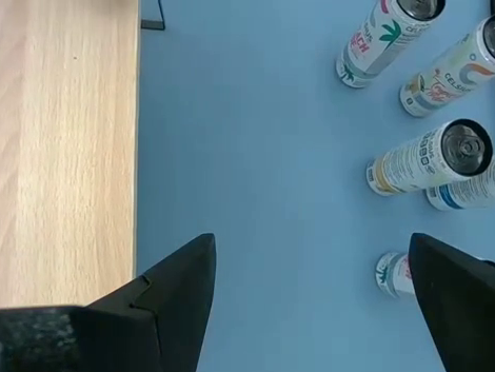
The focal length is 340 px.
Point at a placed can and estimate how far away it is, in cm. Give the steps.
Pixel: (446, 156)
Edge pixels: (418, 137), (440, 185)
Size in the image = sqrt((440 - 418)^2 + (185 - 137)^2) = 53 px
Physical size: about 5.2 cm
Depth = focal length * physical size / size in the image = 340 * 5.2 / 53 = 33.4 cm
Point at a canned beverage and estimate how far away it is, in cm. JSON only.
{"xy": [490, 52], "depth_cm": 32.9}
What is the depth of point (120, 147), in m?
0.226
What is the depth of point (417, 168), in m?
0.341
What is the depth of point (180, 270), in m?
0.076
